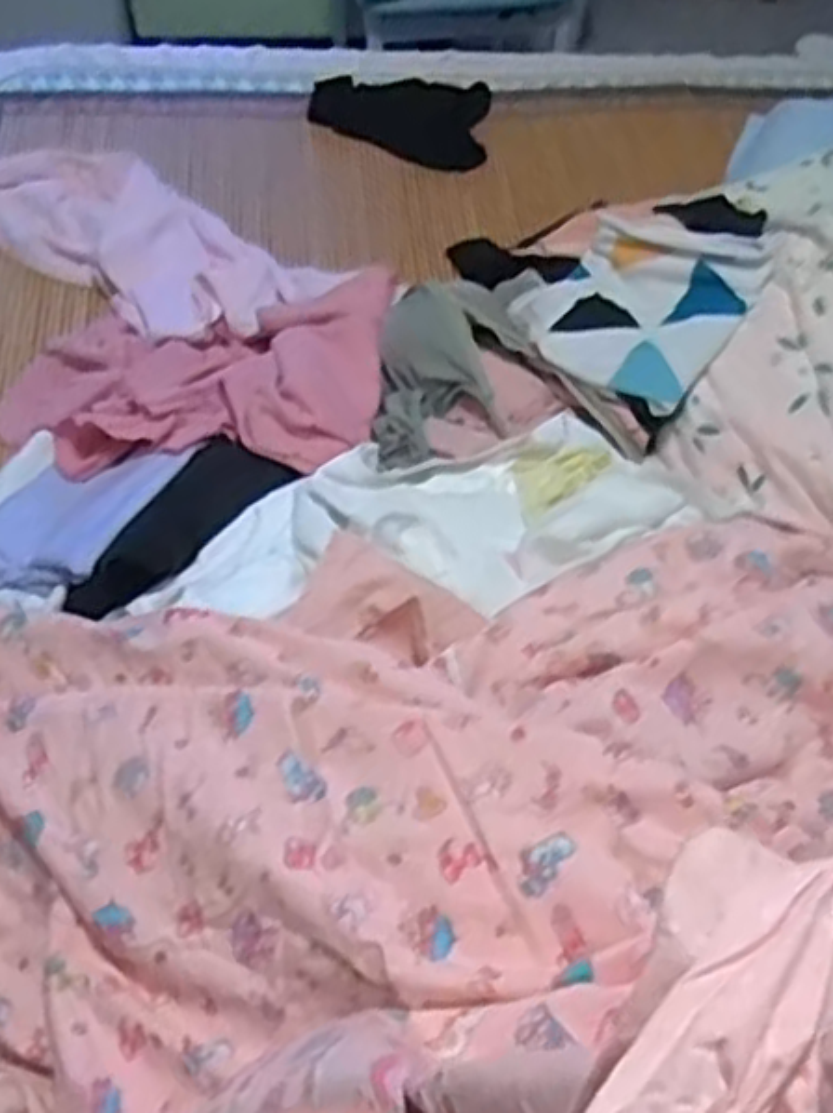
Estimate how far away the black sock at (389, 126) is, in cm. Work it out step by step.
Endpoints: (308, 104), (489, 113)
Physical size: about 25.2 cm
Size in pixels = sqrt((489 - 308)^2 + (113 - 104)^2) = 181 px
Focal length: about 1150 px
Depth = focal length * physical size / size in pixels = 1150 * 25.2 / 181 = 160.1 cm
